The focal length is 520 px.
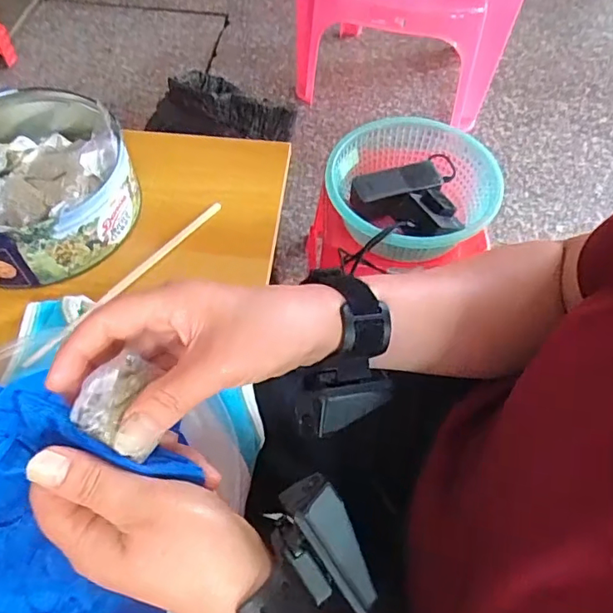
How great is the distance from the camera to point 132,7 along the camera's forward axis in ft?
4.625

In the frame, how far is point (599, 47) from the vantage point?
4.529 feet

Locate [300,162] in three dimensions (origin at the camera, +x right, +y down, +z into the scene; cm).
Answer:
(-1.5, -33.3, 119.5)

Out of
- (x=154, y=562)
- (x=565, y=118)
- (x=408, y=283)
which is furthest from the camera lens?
(x=565, y=118)

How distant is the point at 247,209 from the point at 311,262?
0.551 m

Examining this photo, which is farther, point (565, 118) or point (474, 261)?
point (565, 118)

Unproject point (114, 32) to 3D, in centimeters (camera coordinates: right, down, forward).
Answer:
(-52.7, -75.1, 137.5)

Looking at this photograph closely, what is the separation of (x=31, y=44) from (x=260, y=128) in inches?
33.34

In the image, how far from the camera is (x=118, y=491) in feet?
0.822

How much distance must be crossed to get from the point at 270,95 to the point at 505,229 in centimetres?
66.7

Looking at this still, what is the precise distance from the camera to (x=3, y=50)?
49.02 inches

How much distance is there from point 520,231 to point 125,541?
1033 millimetres

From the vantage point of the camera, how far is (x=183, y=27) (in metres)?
1.390

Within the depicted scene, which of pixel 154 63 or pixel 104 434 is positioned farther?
pixel 154 63

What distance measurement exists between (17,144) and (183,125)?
17.45 inches

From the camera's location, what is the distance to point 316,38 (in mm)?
1150

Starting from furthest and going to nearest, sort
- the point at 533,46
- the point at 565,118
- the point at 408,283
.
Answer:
the point at 533,46, the point at 565,118, the point at 408,283

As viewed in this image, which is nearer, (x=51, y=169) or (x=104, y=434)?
(x=104, y=434)

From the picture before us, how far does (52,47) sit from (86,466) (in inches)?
56.16

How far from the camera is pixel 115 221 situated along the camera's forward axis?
46.2 centimetres

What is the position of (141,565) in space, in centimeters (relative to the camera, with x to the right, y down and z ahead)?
(-7.5, 11.7, 24.0)

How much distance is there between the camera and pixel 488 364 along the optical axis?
1.267 ft

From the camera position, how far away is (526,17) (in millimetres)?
1418
